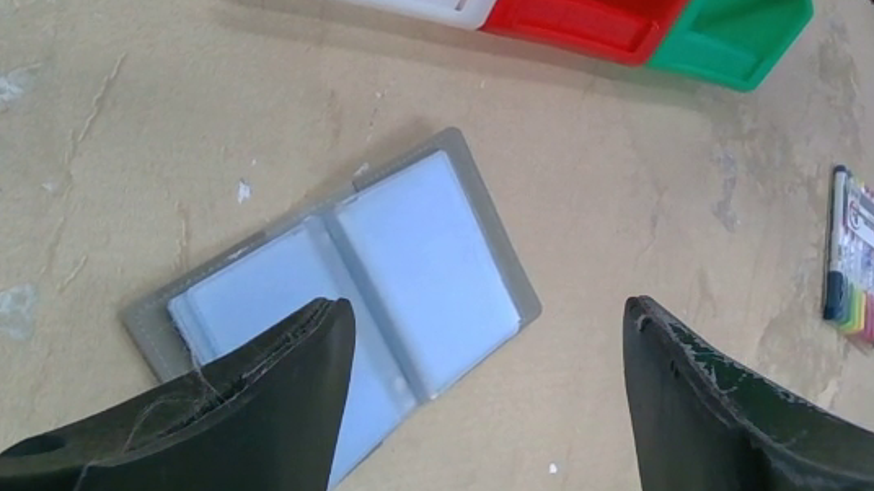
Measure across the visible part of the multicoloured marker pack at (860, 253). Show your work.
Actual size ≈ 14.5 cm
Edges: (855, 340), (865, 184)
Apparent size = √((865 − 855)² + (340 − 184)²) = 156 px
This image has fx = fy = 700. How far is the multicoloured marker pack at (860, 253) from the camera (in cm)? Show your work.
Distance = focal length × actual size / apparent size = 700 × 14.5 / 156 = 65.1 cm
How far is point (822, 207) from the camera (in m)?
0.606
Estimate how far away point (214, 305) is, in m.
0.249
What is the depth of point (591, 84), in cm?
42.2
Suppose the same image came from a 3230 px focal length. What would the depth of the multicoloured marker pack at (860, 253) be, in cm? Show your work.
Distance = focal length × actual size / apparent size = 3230 × 14.5 / 156 = 300.2 cm
